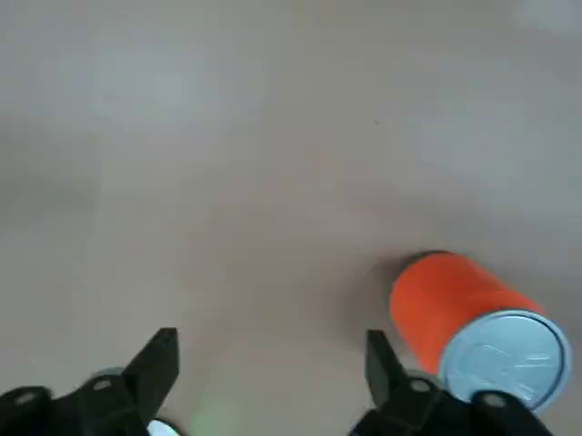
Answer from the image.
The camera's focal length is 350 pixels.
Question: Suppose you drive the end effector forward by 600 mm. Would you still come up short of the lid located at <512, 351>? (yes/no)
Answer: no

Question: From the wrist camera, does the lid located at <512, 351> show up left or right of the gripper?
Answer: I'm going with right.

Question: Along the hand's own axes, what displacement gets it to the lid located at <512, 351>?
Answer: Move the gripper 272 mm to the right, 140 mm down and 260 mm forward.

